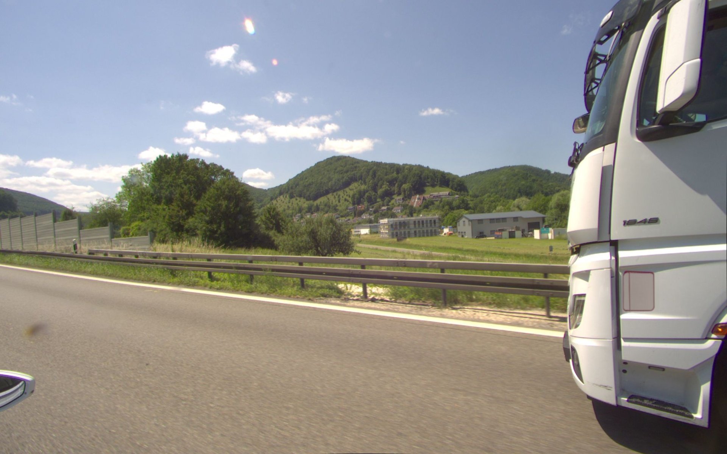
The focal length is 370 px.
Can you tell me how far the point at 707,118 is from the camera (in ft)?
7.72

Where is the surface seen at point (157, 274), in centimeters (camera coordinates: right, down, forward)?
(-703, 131, 1266)

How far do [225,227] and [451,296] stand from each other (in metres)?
49.3

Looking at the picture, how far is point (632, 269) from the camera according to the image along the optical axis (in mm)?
2615

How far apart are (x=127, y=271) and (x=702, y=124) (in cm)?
1598

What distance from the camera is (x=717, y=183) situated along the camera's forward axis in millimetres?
2403

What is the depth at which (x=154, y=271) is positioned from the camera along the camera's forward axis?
12.8 metres

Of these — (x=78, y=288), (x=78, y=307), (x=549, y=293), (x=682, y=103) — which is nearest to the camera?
(x=682, y=103)

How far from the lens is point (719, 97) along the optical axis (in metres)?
2.23

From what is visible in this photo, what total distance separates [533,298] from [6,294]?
43.1 ft

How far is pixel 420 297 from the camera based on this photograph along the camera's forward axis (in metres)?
8.64

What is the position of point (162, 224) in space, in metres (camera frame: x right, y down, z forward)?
(-31.46, -1.44, 57.99)

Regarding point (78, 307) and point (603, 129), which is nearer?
point (603, 129)

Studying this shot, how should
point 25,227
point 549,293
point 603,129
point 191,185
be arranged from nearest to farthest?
point 603,129 < point 549,293 < point 25,227 < point 191,185

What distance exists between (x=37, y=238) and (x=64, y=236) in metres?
5.70

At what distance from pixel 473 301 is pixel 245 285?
6.53m

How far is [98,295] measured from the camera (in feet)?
31.7

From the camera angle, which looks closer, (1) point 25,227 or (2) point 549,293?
(2) point 549,293

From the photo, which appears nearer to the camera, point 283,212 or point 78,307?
point 78,307

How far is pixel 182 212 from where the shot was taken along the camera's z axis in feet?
182

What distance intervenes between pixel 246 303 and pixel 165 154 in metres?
70.7

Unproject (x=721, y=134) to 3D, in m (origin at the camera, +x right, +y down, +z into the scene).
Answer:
(2.31, -0.61, 2.40)

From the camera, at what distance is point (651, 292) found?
2.54 metres
